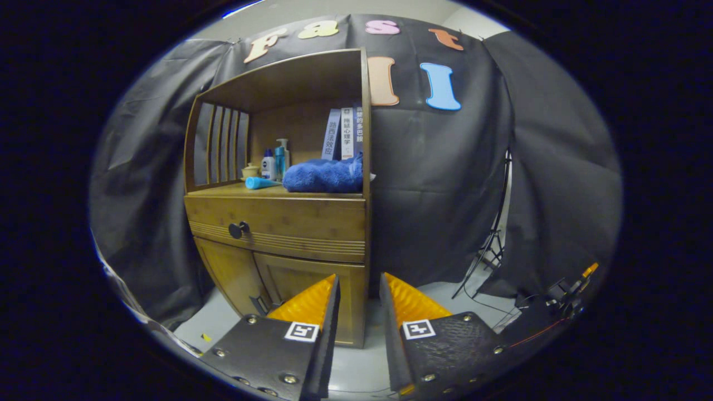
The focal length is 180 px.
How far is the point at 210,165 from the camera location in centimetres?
45.2

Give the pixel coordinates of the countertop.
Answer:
[234, 190]

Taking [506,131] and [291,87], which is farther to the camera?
[506,131]

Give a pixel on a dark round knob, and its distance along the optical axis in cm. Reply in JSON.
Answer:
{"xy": [238, 229], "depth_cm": 31.6}

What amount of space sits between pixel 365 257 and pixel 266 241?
22.0 centimetres

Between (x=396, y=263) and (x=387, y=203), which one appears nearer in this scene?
(x=387, y=203)

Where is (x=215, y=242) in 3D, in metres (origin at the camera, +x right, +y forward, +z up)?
(-0.411, 0.381, -0.111)

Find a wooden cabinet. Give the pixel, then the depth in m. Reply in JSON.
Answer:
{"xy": [278, 223], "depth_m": 0.344}

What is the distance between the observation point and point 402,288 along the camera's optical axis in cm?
11.2

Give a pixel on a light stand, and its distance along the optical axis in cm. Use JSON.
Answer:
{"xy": [491, 245], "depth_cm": 91.6}

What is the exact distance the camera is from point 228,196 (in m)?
0.34

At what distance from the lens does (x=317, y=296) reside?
0.344ft

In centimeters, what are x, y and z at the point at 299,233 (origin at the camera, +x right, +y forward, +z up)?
(-12.3, 34.6, -5.8)

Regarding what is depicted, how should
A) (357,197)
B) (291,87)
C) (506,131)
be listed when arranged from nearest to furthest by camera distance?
(357,197) → (291,87) → (506,131)

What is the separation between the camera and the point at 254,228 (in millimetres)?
352

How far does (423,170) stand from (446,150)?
0.14m

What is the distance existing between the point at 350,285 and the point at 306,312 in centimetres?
31.6

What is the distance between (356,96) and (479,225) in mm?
882

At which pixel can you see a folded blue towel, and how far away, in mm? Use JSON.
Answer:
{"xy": [324, 176], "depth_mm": 318}

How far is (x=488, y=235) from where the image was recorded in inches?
33.41

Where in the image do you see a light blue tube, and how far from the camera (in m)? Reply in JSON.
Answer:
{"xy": [259, 182], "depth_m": 0.400}

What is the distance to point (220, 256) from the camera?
0.39 metres

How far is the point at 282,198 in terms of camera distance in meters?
0.33
